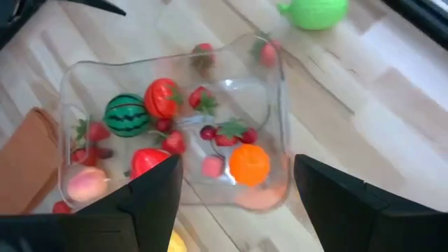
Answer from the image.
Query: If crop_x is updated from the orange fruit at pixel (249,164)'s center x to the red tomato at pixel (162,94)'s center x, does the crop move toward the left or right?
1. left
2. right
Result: 1
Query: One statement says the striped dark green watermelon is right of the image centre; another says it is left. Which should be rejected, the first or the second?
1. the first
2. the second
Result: 1
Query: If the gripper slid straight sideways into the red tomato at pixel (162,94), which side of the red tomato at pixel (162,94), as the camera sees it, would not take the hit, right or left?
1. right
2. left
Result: 2
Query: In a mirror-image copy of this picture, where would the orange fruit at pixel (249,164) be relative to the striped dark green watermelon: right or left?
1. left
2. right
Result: 1
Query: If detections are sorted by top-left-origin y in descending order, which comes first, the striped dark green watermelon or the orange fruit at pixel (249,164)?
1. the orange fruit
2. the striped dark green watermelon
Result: 1
